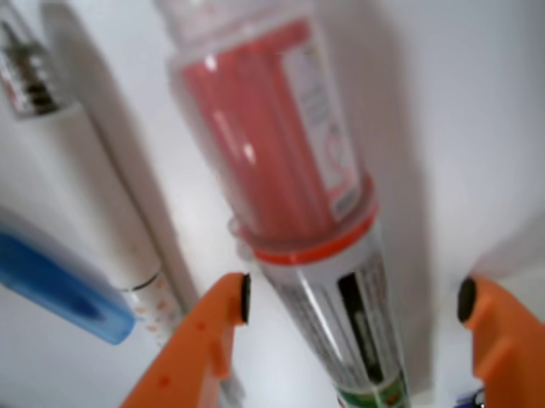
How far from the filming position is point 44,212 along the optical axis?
76 mm

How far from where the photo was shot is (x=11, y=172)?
7.1 centimetres

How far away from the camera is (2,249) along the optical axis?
2.98 inches

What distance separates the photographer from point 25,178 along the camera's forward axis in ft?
0.234

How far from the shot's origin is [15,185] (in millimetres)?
73

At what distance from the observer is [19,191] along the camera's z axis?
0.073 metres

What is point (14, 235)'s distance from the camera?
0.261 ft
